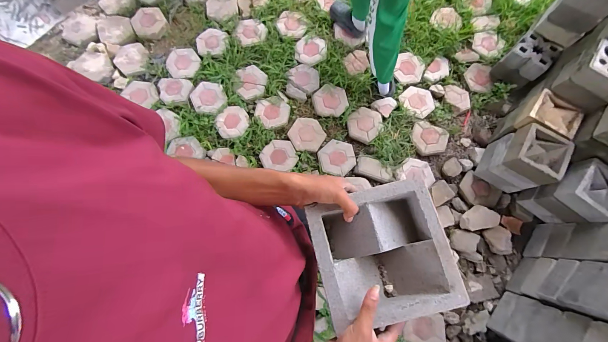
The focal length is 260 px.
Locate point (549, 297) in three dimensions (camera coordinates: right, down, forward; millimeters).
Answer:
(1026, 530, 1108)

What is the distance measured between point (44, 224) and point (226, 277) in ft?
0.445

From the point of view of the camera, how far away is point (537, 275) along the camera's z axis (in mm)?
1227

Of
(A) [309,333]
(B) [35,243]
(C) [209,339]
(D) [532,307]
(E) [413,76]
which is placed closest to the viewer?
(B) [35,243]

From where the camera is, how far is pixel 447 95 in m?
1.646

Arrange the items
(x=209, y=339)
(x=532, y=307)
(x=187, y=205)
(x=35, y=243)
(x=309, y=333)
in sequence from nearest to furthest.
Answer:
1. (x=35, y=243)
2. (x=209, y=339)
3. (x=187, y=205)
4. (x=309, y=333)
5. (x=532, y=307)

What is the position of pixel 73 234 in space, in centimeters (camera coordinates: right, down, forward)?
(-13.1, 3.6, 15.0)

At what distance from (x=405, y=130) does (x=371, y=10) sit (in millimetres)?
672

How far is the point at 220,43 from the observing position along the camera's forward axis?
1.638 m

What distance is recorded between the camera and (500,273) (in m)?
1.390

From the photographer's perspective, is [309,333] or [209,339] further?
[309,333]

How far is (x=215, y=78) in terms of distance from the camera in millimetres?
1595

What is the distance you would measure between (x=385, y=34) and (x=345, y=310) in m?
1.246

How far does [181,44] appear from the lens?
5.502 feet

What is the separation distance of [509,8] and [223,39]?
6.115ft

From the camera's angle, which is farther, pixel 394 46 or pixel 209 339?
pixel 394 46

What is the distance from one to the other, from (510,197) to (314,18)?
157.0 cm

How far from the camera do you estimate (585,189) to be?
113.3cm

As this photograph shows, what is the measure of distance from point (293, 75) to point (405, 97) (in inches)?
27.35

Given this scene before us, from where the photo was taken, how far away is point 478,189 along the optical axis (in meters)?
1.447

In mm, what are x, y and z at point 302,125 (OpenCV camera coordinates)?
(-11, -268, 1551)

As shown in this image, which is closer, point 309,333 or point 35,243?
point 35,243

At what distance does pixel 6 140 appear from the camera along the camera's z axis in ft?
0.514
